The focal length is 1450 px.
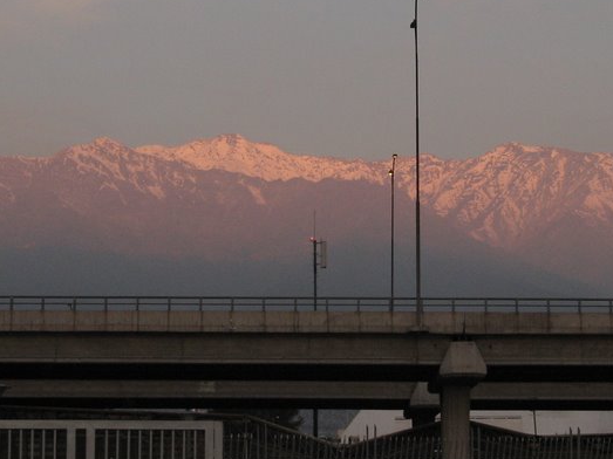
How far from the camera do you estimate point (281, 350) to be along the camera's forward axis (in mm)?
60494

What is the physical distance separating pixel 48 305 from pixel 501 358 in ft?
67.7

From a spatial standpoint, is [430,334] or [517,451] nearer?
[517,451]

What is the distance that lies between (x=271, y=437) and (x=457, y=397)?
136 ft

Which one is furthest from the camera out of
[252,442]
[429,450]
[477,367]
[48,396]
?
[48,396]

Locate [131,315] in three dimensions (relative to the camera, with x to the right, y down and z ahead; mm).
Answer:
(-7190, 3548, 59984)

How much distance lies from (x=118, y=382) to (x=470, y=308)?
20312 millimetres

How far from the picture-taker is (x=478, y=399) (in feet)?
245

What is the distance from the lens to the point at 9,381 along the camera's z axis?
230 ft

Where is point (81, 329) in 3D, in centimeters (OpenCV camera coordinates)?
(-920, 410, 5960)

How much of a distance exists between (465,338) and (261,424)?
126ft

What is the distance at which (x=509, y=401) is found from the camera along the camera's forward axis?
7325 cm

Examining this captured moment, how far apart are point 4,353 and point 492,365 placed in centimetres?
2033

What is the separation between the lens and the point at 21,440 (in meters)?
17.3

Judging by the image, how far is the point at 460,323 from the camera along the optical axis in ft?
197

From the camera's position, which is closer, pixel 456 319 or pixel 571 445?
pixel 571 445

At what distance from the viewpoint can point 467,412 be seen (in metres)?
62.6

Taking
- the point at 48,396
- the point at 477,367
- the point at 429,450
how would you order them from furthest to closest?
the point at 48,396 > the point at 477,367 > the point at 429,450

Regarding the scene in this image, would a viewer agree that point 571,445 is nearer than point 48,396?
Yes

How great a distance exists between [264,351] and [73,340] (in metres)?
7.88

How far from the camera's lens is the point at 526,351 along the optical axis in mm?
60769

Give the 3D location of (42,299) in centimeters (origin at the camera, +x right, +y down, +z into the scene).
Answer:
(-1151, 304, 6360)

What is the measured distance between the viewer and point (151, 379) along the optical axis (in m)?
67.7
